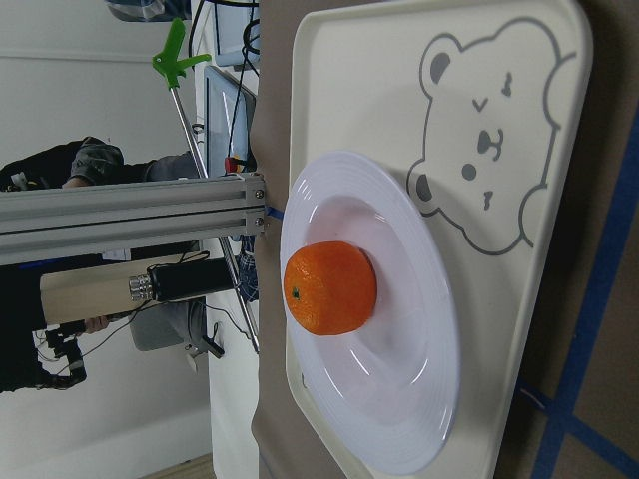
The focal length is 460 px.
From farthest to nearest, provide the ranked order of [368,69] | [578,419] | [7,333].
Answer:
[7,333], [368,69], [578,419]

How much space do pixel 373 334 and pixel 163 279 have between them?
0.644 m

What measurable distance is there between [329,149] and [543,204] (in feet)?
0.662

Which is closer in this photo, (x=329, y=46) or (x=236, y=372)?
(x=329, y=46)

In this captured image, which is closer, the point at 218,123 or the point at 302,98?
the point at 302,98

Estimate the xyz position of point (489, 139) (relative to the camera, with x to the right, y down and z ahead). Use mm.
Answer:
(86, -50, 235)

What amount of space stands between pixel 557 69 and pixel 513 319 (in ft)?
0.396

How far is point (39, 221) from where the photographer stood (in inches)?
16.64

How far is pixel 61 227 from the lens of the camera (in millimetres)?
436

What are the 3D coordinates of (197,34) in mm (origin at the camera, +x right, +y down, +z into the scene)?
(-273, -451, 1020)

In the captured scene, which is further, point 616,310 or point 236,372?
point 236,372

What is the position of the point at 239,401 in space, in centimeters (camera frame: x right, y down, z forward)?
(-19.9, 39.9, 112.6)

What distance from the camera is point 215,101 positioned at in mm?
894

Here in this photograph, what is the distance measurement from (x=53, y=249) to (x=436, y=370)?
367 mm

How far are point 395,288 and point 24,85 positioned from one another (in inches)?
88.94

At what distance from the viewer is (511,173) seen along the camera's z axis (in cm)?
22.6

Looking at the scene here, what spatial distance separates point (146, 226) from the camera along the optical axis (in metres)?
0.467

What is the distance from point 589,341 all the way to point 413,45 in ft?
0.615

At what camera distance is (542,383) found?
0.750 feet

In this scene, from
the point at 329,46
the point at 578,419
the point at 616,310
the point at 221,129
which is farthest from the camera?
the point at 221,129

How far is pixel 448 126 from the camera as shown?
0.851 ft

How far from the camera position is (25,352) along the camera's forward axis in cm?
109.4

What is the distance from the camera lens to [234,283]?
0.892 metres
